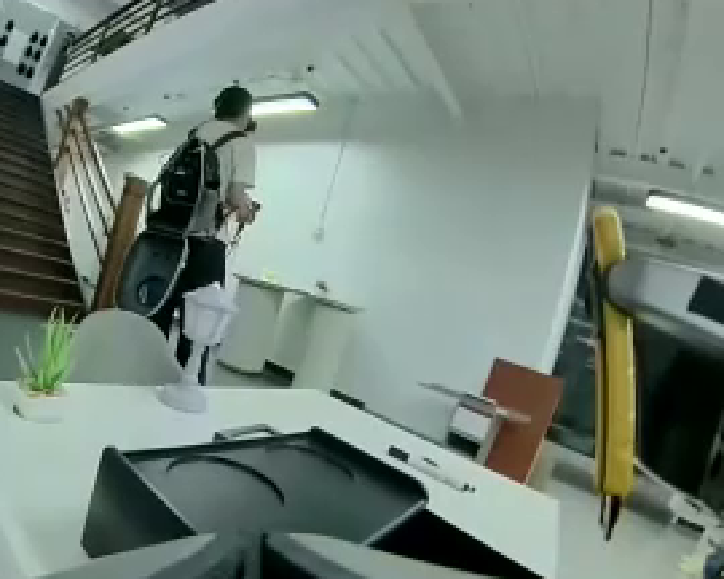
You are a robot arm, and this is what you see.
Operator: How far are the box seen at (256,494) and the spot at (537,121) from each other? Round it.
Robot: 11 feet.
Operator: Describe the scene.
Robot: A black tray sits on a white table with a small green plant, a white lamp-like object and a pen-like item. Behind it, a person wearing a backpack stands near a staircase in a bright room with white walls. A yellow and grey piece of equipment is on the right.
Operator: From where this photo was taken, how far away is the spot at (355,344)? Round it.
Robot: 10 feet.
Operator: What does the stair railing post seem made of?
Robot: Wood
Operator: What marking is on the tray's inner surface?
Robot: Curved, arc-shaped lines
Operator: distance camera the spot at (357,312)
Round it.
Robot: 10 feet.
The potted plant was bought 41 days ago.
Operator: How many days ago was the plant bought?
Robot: The plant was bought 41 days ago.
